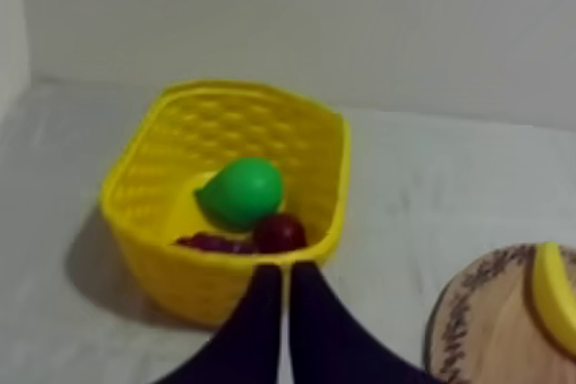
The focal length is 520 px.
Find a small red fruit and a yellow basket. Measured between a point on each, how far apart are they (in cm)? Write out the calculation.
Small red fruit: pixel (279, 232), depth ≈ 45.6 cm
Yellow basket: pixel (174, 268), depth ≈ 35.9 cm
Difference in the image plane ≈ 7.6 cm
Depth difference = 45.6 - 35.9 = 9.7 cm
Straight-line distance = √(difference in the image plane² + depth difference²) = √(7.6² + 9.7²) = 12.3 cm
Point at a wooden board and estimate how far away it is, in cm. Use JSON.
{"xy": [486, 338], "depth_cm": 41.5}
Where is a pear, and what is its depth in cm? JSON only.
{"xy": [243, 192], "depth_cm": 49.1}
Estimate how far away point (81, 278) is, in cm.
45.6
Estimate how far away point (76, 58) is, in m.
0.697
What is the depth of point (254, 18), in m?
0.662
